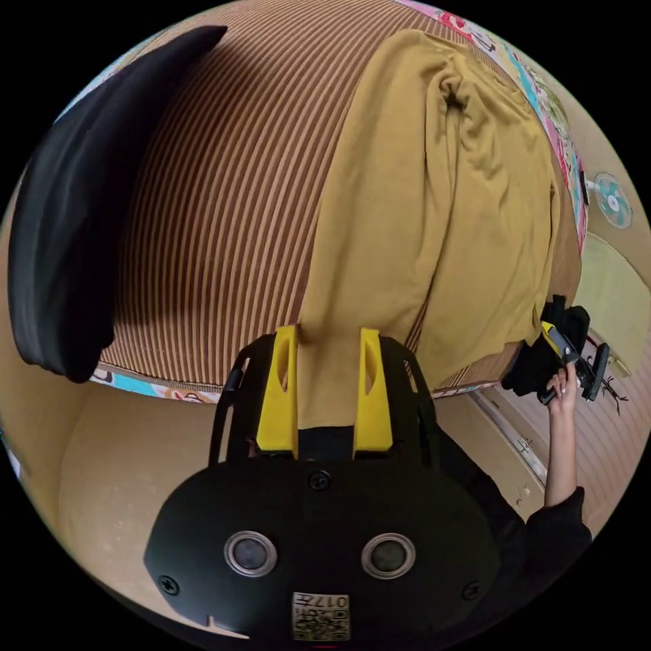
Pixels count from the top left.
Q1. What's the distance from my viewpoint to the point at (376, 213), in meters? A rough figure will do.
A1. 0.10

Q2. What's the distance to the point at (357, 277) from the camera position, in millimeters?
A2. 122

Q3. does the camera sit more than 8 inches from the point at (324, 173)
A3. No

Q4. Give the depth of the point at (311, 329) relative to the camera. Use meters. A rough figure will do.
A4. 0.13

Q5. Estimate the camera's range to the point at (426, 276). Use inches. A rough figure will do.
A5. 5

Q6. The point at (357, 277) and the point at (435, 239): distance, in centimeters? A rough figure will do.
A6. 7

